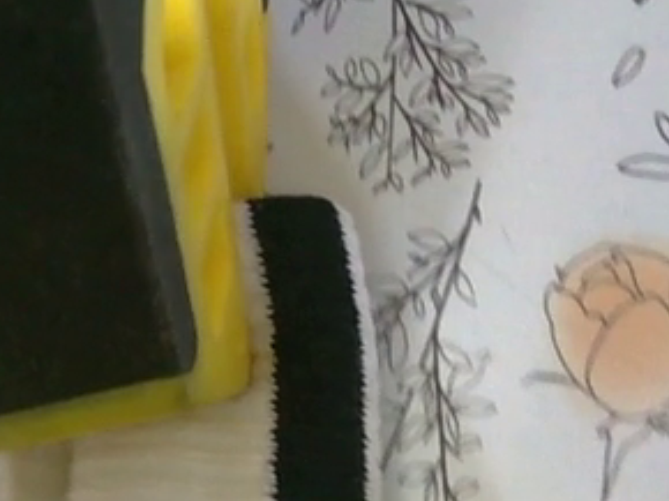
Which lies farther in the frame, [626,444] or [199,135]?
[626,444]

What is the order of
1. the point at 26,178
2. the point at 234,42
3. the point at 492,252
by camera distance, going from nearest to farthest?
1. the point at 26,178
2. the point at 234,42
3. the point at 492,252

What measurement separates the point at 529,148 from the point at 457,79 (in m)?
0.014

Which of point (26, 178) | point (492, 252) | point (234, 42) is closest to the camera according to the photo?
point (26, 178)

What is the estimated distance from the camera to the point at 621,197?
106mm

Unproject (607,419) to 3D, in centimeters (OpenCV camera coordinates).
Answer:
(2.9, 1.8, 9.8)

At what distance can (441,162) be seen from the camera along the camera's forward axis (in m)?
0.114

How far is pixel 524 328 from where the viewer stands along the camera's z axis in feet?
0.341

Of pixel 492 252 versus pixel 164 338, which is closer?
pixel 164 338

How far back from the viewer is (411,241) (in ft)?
0.368

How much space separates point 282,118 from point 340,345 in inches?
1.57

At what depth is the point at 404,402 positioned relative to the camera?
0.106m

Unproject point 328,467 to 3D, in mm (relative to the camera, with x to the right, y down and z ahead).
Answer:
(-1, 22, 93)

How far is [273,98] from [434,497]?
2.30 inches

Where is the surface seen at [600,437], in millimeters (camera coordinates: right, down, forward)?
(28, 20, 97)

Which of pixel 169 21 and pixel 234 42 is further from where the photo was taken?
pixel 234 42

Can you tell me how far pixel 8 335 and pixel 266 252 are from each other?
43 mm

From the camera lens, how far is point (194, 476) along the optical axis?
9.5cm

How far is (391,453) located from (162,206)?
0.057 meters

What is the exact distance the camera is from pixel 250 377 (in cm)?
9.6

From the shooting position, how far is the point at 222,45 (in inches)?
3.38

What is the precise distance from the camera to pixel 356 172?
4.64 inches
